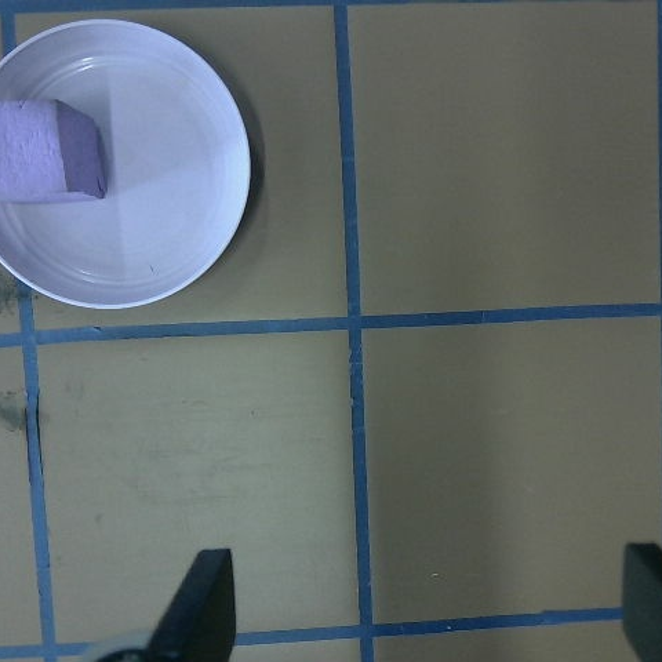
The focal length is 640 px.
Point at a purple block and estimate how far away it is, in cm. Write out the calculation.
Pixel: (31, 151)
Edge pixels: (31, 101), (35, 202)
Apparent size = √((35 - 31)² + (202 - 101)²) = 101 px
Actual size ≈ 6.2 cm
Depth = focal length · actual size / apparent size = 640 · 6.2 / 101 = 39.3 cm
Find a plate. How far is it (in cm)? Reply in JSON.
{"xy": [126, 248], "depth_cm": 46.5}
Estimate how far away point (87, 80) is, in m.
0.46
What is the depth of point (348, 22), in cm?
46.8
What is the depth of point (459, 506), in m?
0.49
